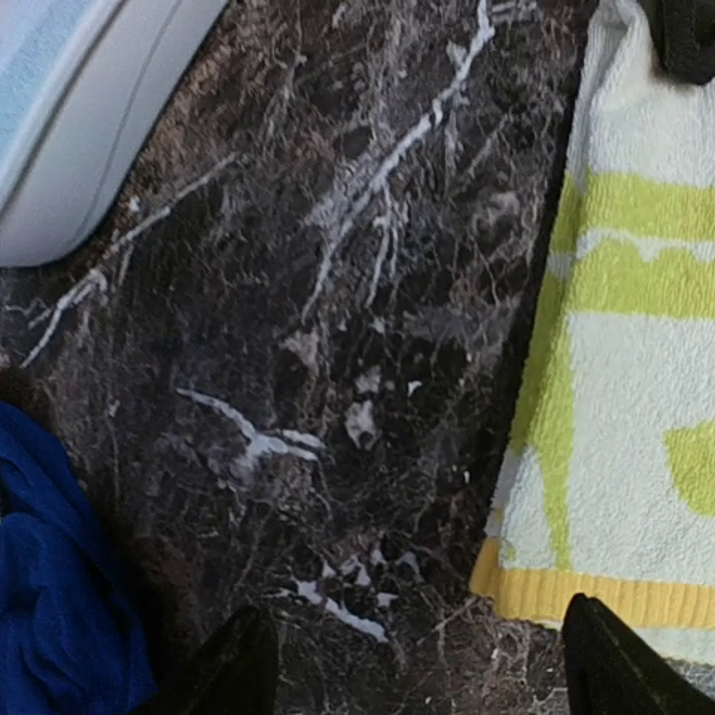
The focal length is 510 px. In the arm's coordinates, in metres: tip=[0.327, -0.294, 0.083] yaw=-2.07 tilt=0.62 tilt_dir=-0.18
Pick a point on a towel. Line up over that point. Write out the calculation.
Towel: at (681, 483)
Going straight down, the gripper lands at: (467, 554)
Error right in the picture ≈ 0.067 m
Error up in the picture ≈ 0.023 m
Picture right, in the arm's axes = (cos(yaw), sin(yaw)) = (cos(-2.07), sin(-2.07)) = (-0.479, -0.878)
Picture up, in the arm's axes = (-sin(yaw), cos(yaw)) = (0.878, -0.479)
Move = error right × picture right + error up × picture up = 0.067 × (-0.479, -0.878) + 0.023 × (0.878, -0.479) = (-0.012, -0.070) m
New position = tip + move = (0.327, -0.294) + (-0.012, -0.070) = (0.315, -0.364) m
Length of the move = √((-0.012)² + (-0.070)²) = 0.071 m
Lined up before the move (within 0.02 m)? 0.071 ≥ 0.02, so no
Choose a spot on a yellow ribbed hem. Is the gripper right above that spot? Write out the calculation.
Yellow ribbed hem: at (529, 595)
Going straight down, the gripper lands at: (467, 554)
Error right in the picture ≈ 0.021 m
Error up in the picture ≈ -0.005 m
Picture right, in the arm's axes = (cos(yaw), sin(yaw)) = (cos(-2.07), sin(-2.07)) = (-0.479, -0.878)
Picture up, in the arm's axes = (-sin(yaw), cos(yaw)) = (0.878, -0.479)
Move = error right × picture right + error up × picture up = 0.021 × (-0.479, -0.878) + (-0.005) × (0.878, -0.479) = (-0.014, -0.016) m
New position = tip + move = (0.327, -0.294) + (-0.014, -0.016) = (0.313, -0.310) m
Length of the move = √((-0.014)² + (-0.016)²) = 0.021 m
Lined up (within 0.02 m)? 0.021 ≥ 0.02, so no
